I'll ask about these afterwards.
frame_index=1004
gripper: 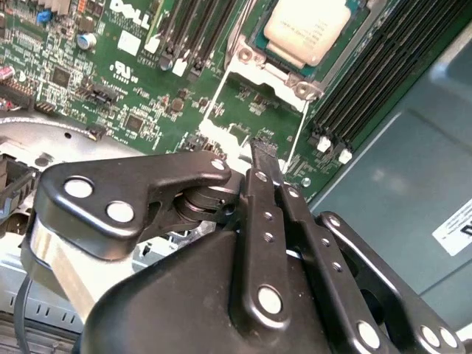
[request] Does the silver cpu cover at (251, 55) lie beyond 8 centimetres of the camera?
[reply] Yes
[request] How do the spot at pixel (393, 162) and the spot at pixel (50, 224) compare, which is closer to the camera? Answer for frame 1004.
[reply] The spot at pixel (50, 224)
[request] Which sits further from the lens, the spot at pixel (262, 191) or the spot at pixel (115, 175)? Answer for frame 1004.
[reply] The spot at pixel (262, 191)
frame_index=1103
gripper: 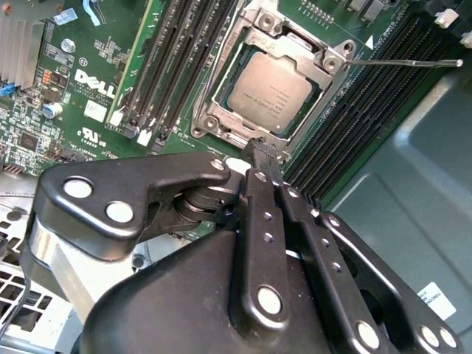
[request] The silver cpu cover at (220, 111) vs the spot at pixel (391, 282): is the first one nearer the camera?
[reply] No
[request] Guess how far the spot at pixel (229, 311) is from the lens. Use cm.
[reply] 6.2 centimetres
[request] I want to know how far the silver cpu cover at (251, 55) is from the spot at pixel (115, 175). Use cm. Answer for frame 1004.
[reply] 14.2 centimetres
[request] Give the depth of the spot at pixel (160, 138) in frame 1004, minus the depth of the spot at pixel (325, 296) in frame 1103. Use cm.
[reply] 15.7 centimetres
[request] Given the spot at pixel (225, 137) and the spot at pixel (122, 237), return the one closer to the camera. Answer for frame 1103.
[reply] The spot at pixel (122, 237)
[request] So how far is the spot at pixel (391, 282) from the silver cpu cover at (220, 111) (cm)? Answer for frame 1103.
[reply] 13.5 centimetres
